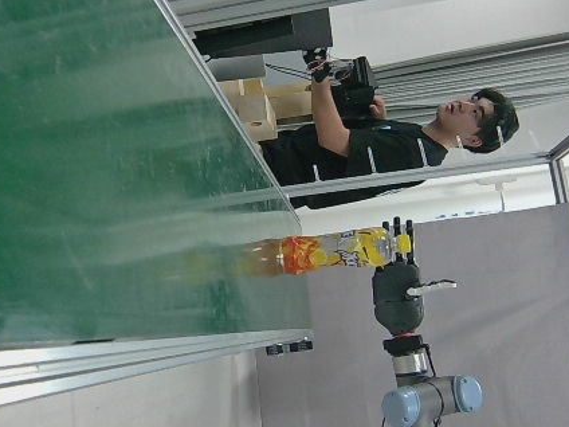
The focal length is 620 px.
Depth of pixel (316, 367) from the viewer, in inches? Just the number. Answer: 69.5
Given 8 inches, is pixel (118, 81) nearer the camera than that? Answer yes or no. Answer: no
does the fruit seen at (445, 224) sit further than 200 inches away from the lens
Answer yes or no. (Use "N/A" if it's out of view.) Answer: N/A
Give a pixel on the person, and its distance along the optical axis in inches. (Use "N/A" if it's out of view.) Answer: (375, 145), 80.7 inches
